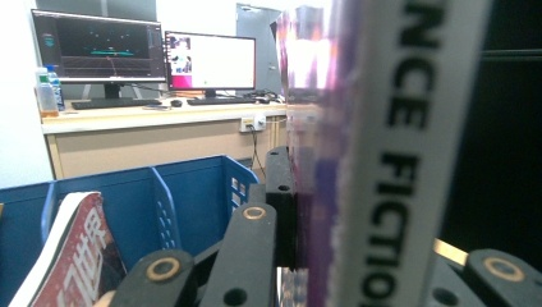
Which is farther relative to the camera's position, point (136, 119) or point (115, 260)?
point (136, 119)

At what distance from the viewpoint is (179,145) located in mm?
1504

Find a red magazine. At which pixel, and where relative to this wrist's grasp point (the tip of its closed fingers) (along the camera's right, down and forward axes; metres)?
(77, 255), offset (-0.144, 0.063, 0.076)

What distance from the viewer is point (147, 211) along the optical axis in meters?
0.29

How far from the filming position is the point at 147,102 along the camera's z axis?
5.374 feet

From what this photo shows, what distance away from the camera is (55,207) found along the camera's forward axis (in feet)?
0.74

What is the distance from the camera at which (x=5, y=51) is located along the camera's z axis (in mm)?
1043

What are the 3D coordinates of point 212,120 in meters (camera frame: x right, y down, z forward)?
(-0.337, -0.185, 1.583)

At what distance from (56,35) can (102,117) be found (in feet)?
1.85

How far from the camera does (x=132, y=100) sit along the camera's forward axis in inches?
64.84

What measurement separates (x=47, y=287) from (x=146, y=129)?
1.35 metres

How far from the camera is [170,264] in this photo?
6.1cm

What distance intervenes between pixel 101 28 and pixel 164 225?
66.48 inches

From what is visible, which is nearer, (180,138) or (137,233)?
(137,233)

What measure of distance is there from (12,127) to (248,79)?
1333mm

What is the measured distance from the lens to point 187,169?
0.31 meters

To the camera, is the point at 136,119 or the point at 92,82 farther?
the point at 92,82

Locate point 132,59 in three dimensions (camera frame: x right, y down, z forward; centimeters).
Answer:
(-82.9, -55.8, 163.7)
